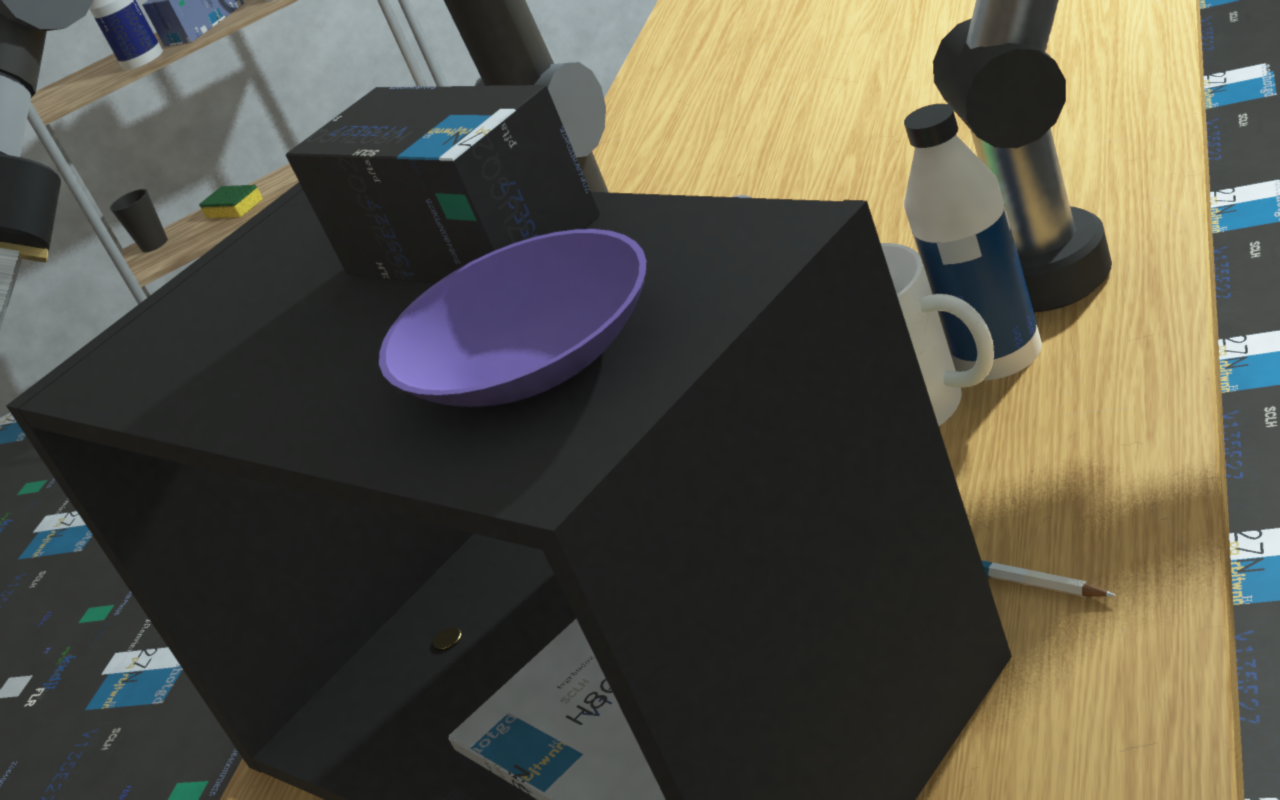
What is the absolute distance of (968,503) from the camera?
975mm

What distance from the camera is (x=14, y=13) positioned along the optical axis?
0.950 m

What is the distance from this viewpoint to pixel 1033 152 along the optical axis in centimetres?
106.2

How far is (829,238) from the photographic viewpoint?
2.322 feet

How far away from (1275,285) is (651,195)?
5.127ft

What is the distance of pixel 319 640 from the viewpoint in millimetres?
1023

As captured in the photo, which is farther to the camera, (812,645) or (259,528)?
(259,528)

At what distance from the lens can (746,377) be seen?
67.5 cm

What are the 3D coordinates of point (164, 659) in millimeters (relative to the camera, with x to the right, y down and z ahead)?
(-661, 361, 2337)

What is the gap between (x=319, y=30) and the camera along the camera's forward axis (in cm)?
318.8

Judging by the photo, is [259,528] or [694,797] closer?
[694,797]

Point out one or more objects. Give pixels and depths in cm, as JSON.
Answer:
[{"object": "bottle", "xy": [967, 243], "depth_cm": 101.3}, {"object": "coin", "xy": [447, 639], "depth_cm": 102.0}]

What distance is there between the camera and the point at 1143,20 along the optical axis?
1.411 meters

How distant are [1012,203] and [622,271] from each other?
1.479ft

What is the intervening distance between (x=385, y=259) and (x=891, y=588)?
0.290m

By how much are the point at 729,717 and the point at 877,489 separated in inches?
5.13

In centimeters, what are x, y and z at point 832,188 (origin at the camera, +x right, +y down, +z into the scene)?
(15.6, -17.1, 135.9)
